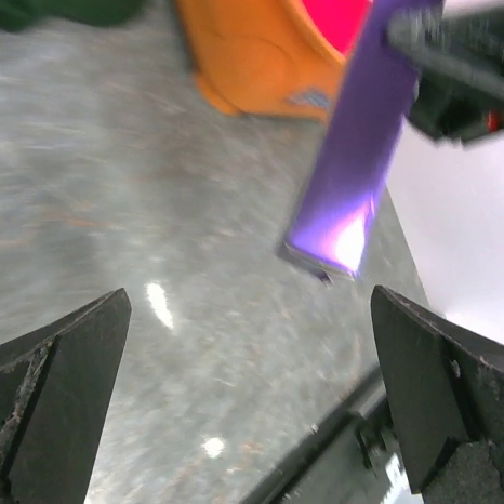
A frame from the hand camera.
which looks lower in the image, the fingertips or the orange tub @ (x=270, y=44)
The fingertips are lower in the image.
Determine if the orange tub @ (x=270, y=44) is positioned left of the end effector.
No
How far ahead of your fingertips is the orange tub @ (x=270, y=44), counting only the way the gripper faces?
0.343 m from the fingertips.
